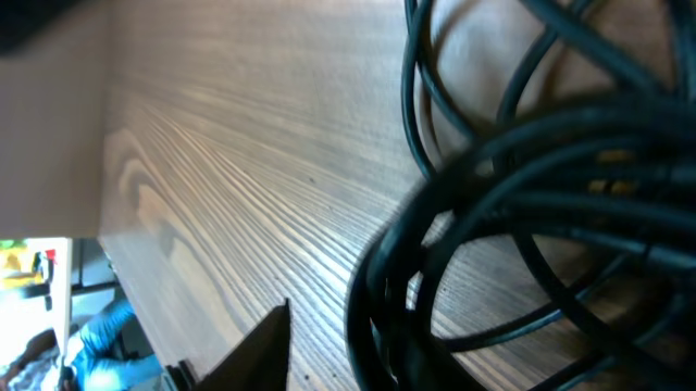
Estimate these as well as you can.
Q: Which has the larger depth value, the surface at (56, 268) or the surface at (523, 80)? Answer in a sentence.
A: It would be the surface at (56, 268).
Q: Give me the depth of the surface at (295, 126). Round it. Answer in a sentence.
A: The camera is 0.23 meters from the surface at (295, 126).
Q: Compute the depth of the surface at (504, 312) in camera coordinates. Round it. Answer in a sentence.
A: The depth is 0.14 meters.
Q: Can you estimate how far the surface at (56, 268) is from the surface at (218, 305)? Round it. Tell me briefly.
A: Somewhere around 1.95 meters.
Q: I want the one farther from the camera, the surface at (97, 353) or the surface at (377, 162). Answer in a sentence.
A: The surface at (97, 353) is more distant.
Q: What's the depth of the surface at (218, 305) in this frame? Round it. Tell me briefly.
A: Maybe 0.31 meters.
